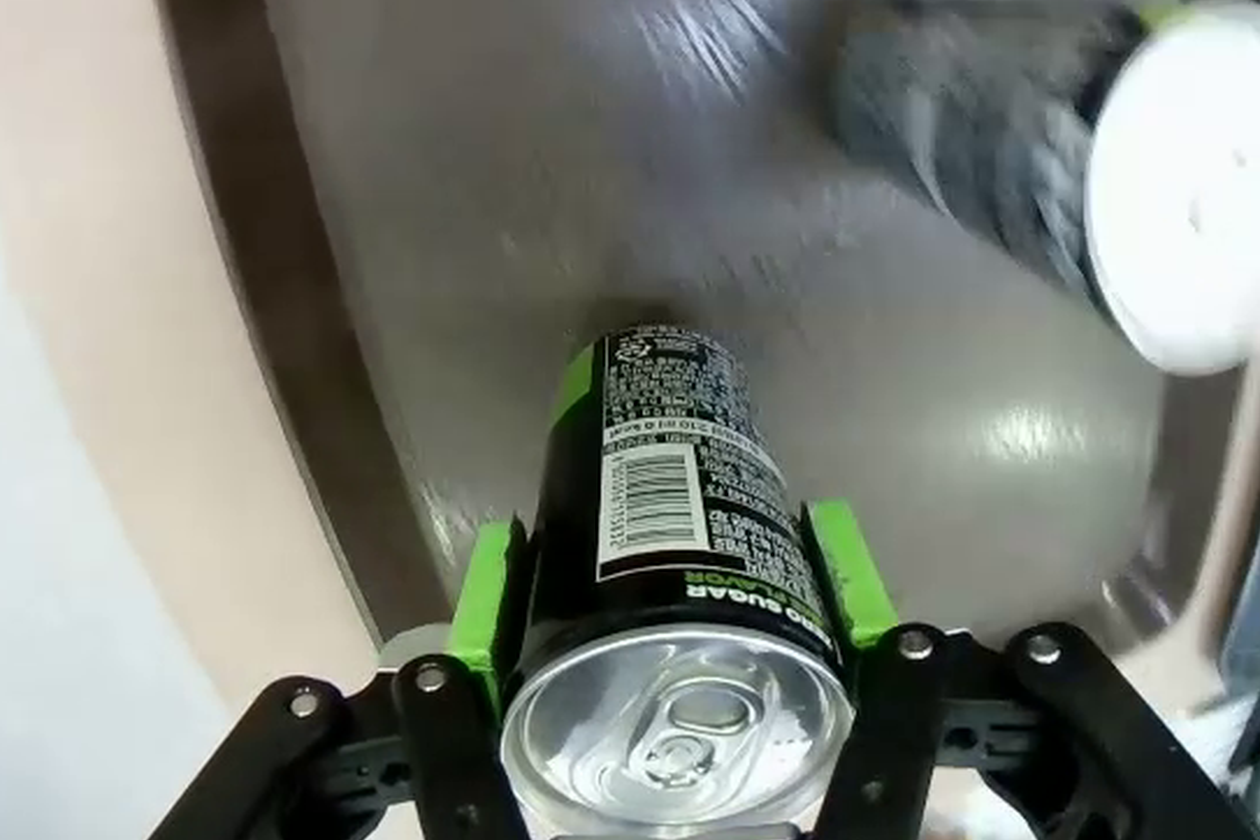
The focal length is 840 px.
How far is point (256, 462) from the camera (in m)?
0.239
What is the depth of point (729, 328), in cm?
22.5
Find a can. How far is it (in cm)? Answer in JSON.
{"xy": [676, 688], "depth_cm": 10.9}
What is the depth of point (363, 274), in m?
0.215
